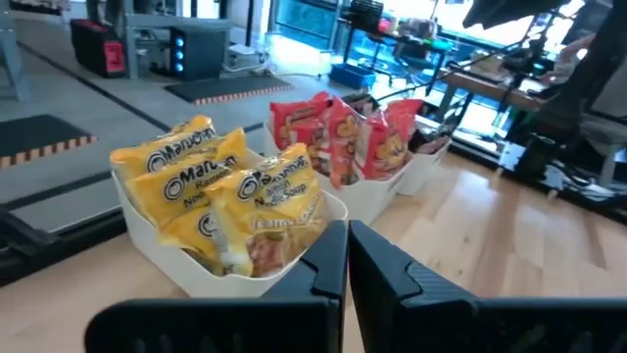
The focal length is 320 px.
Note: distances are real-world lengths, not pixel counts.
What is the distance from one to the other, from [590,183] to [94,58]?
386.8 cm

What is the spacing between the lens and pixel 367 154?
36.7cm

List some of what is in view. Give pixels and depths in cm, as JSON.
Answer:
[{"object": "yellow bin", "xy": [231, 285], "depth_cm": 23.1}]

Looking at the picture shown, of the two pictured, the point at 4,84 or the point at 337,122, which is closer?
the point at 337,122

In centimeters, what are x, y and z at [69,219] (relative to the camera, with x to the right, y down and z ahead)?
(-114.5, 18.3, 145.0)

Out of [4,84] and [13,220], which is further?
[4,84]

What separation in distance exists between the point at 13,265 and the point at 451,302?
34.9 centimetres

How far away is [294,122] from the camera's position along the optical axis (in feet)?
1.475

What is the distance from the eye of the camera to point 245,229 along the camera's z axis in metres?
0.243

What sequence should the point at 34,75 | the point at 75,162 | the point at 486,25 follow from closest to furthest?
the point at 486,25
the point at 75,162
the point at 34,75

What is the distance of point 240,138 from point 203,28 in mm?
3609

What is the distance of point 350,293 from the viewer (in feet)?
1.027

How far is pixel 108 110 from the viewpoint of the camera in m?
2.502

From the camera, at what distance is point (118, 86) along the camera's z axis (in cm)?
296.4

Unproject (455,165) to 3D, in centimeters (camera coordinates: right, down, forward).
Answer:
(30.0, -3.1, 68.6)

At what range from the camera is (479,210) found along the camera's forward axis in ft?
1.757

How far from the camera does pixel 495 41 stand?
3.779 metres

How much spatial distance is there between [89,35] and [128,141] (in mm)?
1652
